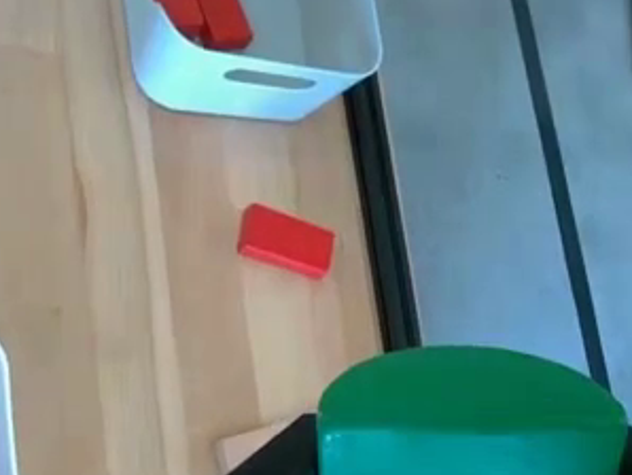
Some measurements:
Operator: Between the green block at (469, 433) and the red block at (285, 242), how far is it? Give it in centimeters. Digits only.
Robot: 37.3
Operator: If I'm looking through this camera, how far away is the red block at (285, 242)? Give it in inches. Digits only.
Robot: 17.6
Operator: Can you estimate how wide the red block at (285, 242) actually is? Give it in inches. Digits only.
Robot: 1.3
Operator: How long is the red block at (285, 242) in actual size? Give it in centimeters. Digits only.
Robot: 6.3
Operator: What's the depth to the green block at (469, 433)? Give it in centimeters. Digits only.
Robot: 8.7
